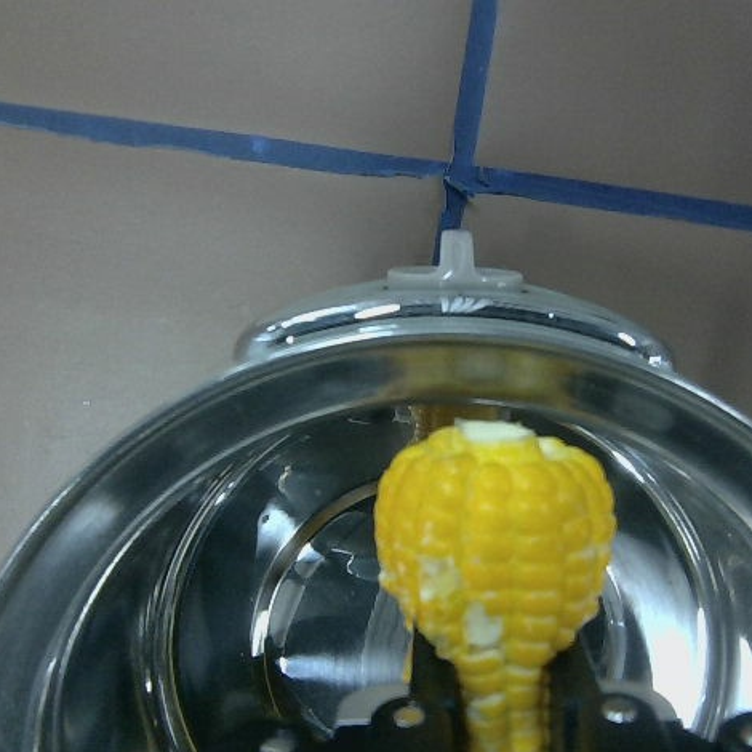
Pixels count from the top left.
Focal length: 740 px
<question>Find the left/right offset of the lid at x=192, y=596 relative to the tips of the gripper.</question>
<answer>left: 9.1cm</answer>
<question>Please report the distance between the fingertips and the corn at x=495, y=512.</question>
<answer>4.3cm</answer>
<question>How much farther forward along the gripper's pointing direction is the lid at x=192, y=596 than the fingertips?</question>
<answer>7.8cm</answer>
